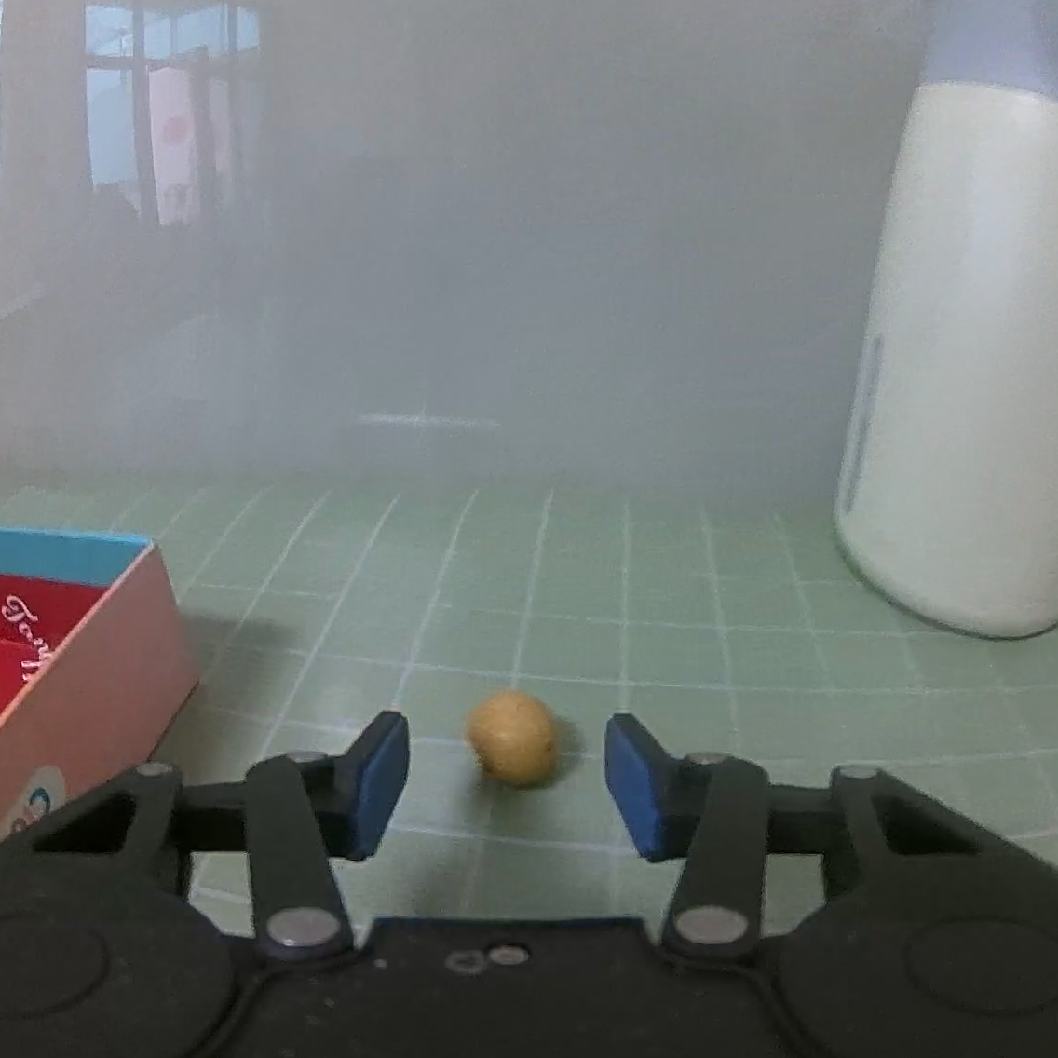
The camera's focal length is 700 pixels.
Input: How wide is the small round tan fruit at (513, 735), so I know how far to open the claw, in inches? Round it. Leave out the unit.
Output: 1
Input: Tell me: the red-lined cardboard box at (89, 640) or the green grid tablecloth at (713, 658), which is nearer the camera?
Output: red-lined cardboard box
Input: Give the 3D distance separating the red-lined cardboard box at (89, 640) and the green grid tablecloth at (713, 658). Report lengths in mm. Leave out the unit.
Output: 198
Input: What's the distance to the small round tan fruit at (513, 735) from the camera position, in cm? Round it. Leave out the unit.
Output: 18
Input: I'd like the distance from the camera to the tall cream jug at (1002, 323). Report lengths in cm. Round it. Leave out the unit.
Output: 18
